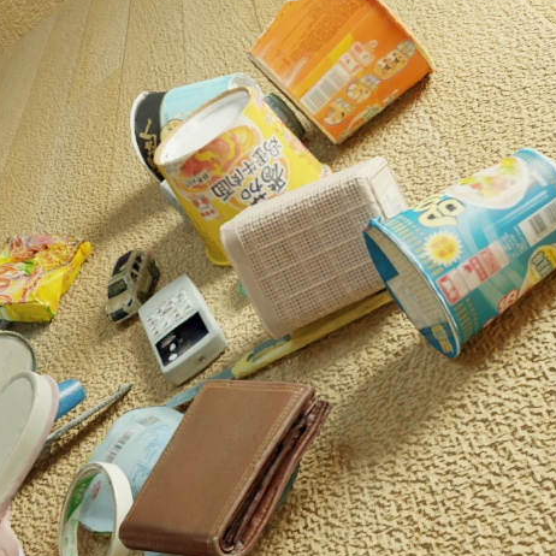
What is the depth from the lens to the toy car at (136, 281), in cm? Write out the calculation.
Edge pixels: (148, 251), (114, 322)
Actual size parallel to the image plane ≈ 7.5 cm
Apparent size = √((148 − 114)² + (322 − 251)²) = 79 px
Focal length ≈ 1100 px
Distance = focal length × actual size ÷ apparent size = 1100 × 7.5 ÷ 79 = 104.4 cm
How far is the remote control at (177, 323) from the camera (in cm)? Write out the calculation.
Edge pixels: (156, 292), (201, 370)
Actual size parallel to the image plane ≈ 7.7 cm
Apparent size = √((201 − 156)² + (370 − 292)²) = 90 px
Distance = focal length × actual size ÷ apparent size = 1100 × 7.7 ÷ 90 = 94.1 cm
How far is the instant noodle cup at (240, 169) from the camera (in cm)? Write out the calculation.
Edge pixels: (228, 76), (319, 179)
Actual size parallel to the image plane ≈ 12.4 cm
Apparent size = √((319 − 228)² + (179 − 76)²) = 137 px
Distance = focal length × actual size ÷ apparent size = 1100 × 12.4 ÷ 137 = 99.6 cm
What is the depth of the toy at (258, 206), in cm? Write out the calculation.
Edge pixels: (284, 190), (242, 297)
Actual size parallel to the image plane ≈ 9.5 cm
Apparent size = √((284 − 242)² + (297 − 190)²) = 115 px
Distance = focal length × actual size ÷ apparent size = 1100 × 9.5 ÷ 115 = 90.9 cm
